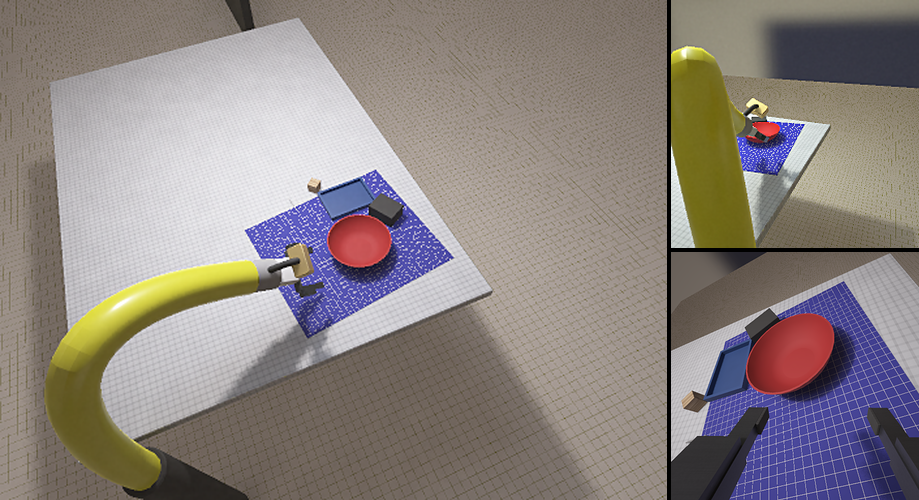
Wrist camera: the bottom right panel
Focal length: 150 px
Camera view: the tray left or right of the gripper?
left
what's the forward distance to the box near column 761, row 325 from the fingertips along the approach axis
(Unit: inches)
9.7
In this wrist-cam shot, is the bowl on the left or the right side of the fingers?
left
